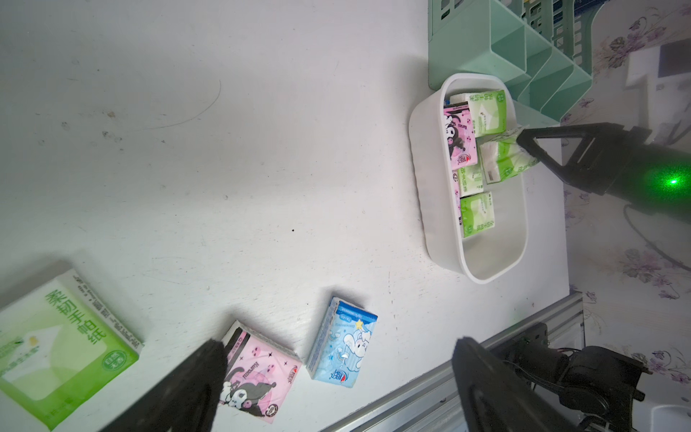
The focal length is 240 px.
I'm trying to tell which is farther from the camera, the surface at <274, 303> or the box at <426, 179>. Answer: the box at <426, 179>
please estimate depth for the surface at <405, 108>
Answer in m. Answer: 0.334 m
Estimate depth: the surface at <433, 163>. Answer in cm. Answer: 29.2 cm
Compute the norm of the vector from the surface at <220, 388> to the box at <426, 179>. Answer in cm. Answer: 28.9 cm
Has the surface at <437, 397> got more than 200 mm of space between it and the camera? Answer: yes
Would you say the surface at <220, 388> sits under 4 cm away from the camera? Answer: no
